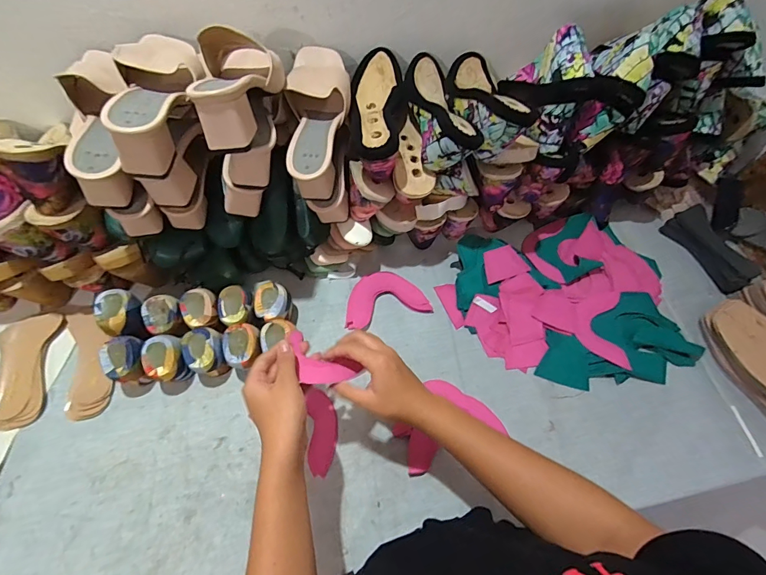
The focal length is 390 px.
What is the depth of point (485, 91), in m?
0.538
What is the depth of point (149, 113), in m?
0.423
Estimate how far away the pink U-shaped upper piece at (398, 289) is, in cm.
66.0
